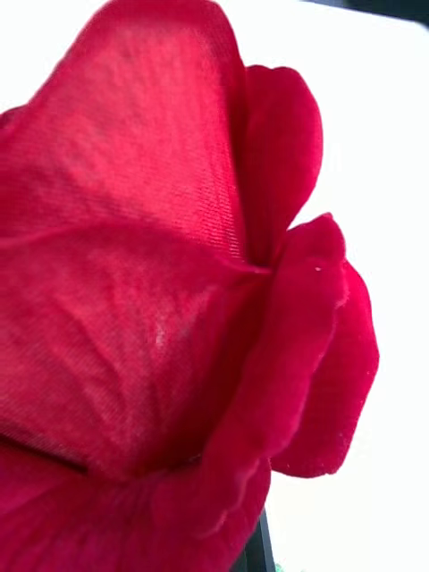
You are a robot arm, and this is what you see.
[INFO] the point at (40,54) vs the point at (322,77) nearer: the point at (40,54)
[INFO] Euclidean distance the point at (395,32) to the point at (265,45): 17cm
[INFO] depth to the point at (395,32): 37cm
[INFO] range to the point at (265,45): 31cm
